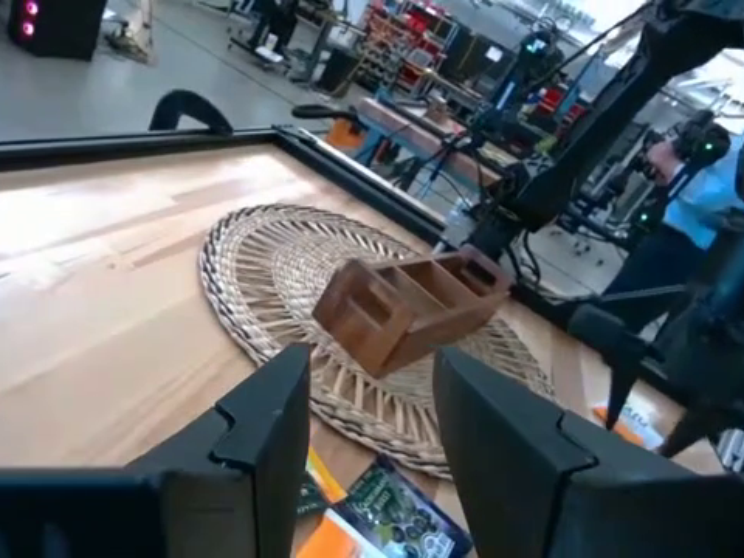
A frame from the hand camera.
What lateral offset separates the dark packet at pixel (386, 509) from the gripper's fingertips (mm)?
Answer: right by 18mm
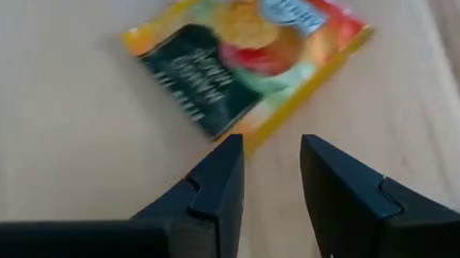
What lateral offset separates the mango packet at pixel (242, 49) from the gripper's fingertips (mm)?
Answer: left by 12mm
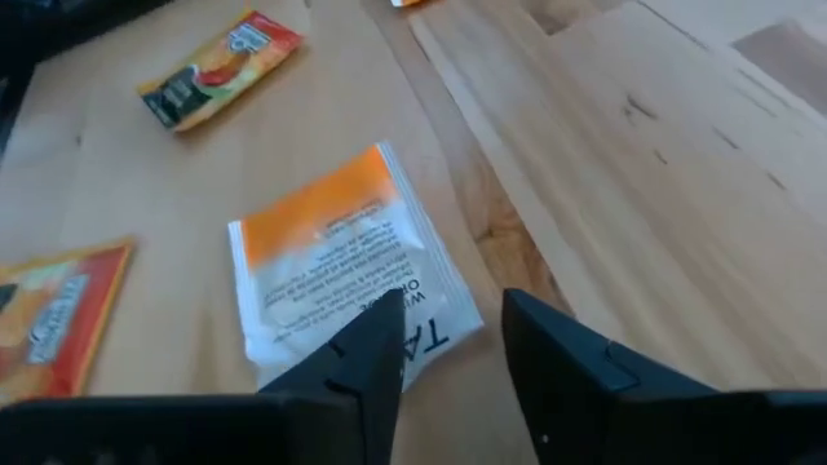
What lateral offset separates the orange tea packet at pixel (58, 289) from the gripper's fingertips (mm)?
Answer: left by 136mm
